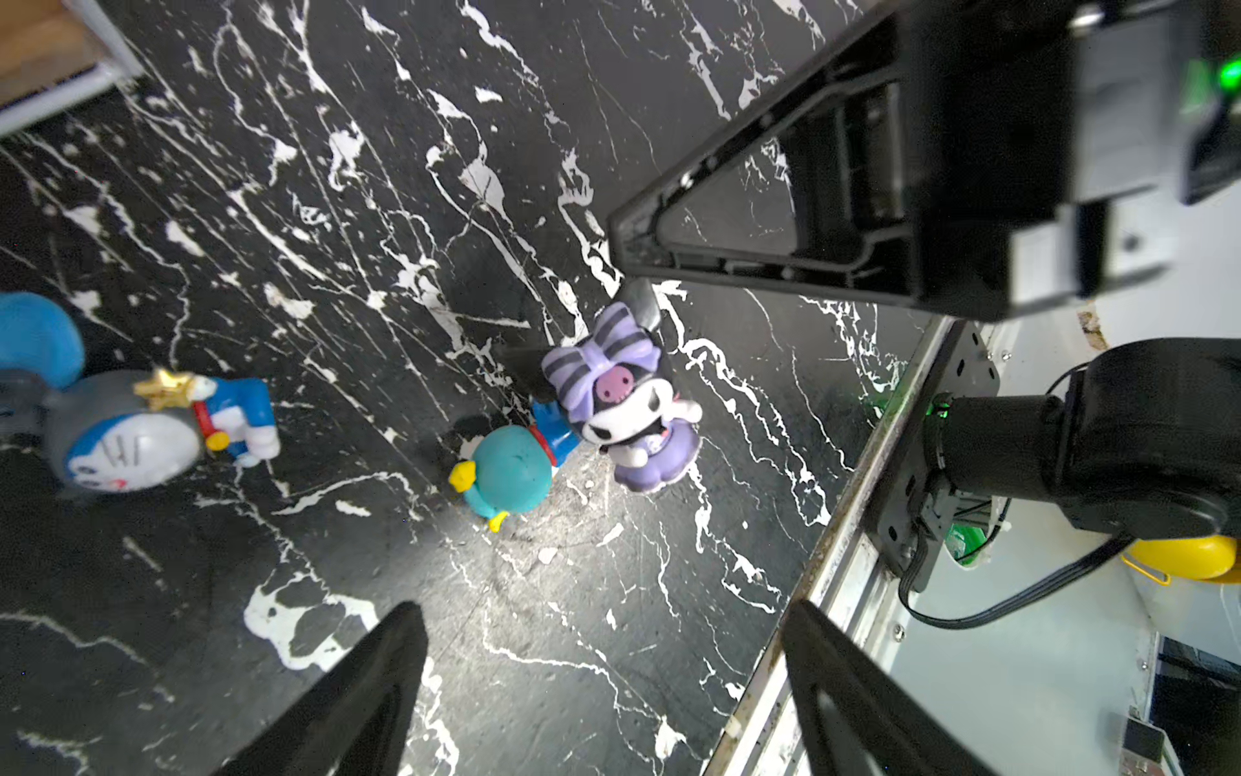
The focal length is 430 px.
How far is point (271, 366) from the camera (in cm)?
13.9
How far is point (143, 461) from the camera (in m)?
0.106
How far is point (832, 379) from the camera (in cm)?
27.5
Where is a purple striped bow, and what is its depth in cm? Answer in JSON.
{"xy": [618, 343], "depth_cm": 12.6}
